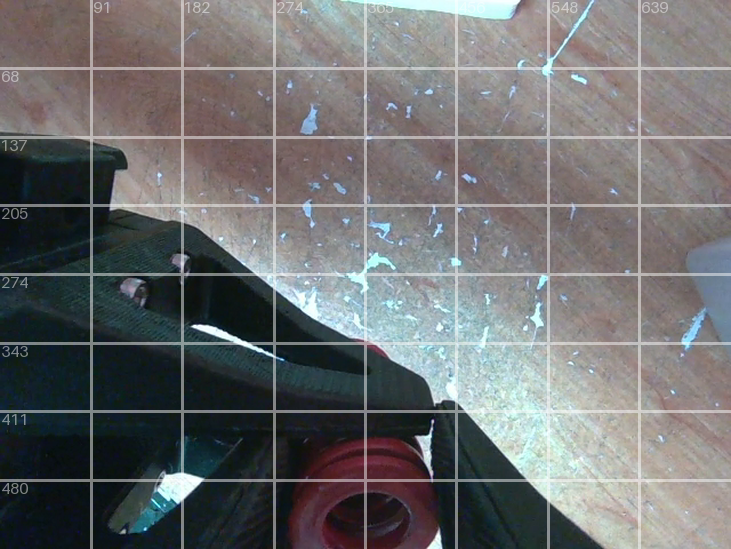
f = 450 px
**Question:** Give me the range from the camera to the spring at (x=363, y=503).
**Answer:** approx. 9.2 centimeters

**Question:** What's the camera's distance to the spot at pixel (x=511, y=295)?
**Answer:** approx. 25.9 centimeters

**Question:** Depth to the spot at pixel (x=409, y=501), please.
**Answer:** approx. 8.3 centimeters

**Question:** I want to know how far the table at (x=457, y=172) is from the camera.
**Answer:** approx. 26.0 centimeters

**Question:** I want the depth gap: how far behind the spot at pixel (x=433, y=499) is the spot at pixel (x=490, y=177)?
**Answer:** approx. 17.5 centimeters

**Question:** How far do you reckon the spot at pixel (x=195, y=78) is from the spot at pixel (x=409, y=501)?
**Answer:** approx. 27.1 centimeters

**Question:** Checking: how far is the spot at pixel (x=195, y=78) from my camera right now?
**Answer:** approx. 27.0 centimeters

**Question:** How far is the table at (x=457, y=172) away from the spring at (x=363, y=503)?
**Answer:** approx. 20.7 centimeters

